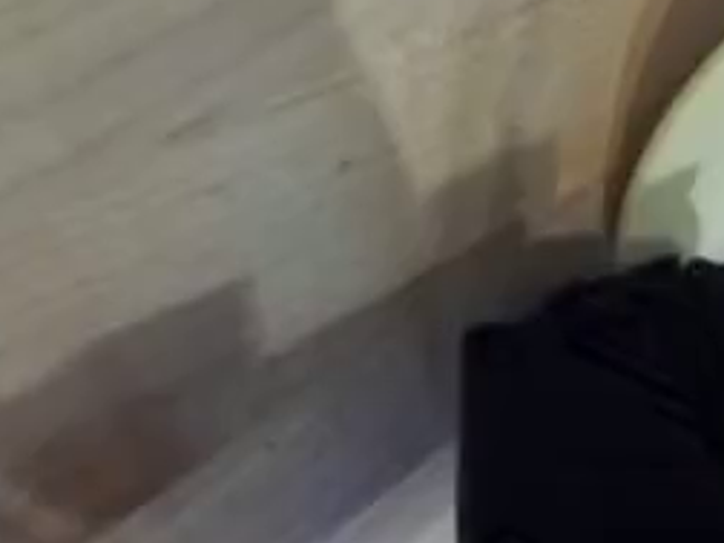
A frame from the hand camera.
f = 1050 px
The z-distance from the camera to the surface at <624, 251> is 188 mm.
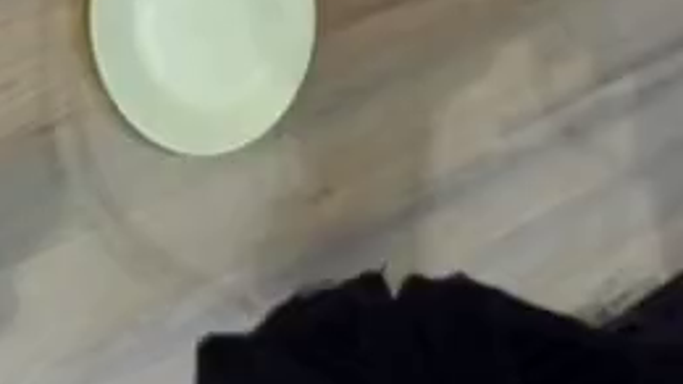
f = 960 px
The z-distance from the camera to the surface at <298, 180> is 460 mm.
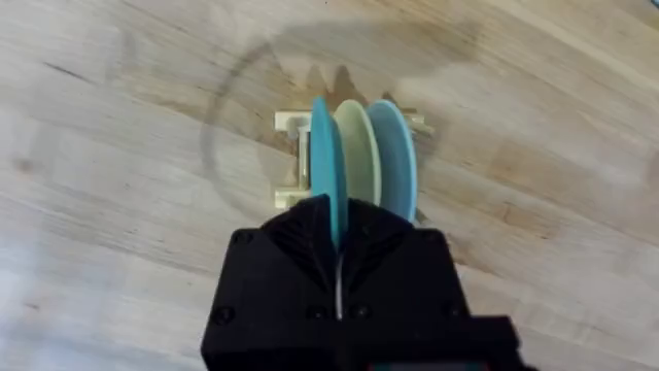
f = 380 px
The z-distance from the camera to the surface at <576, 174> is 374 mm.
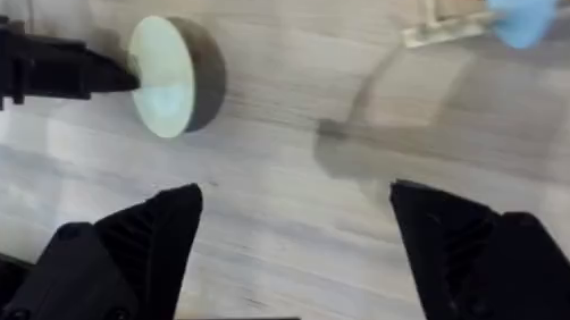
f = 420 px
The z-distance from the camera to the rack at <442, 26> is 332 mm.
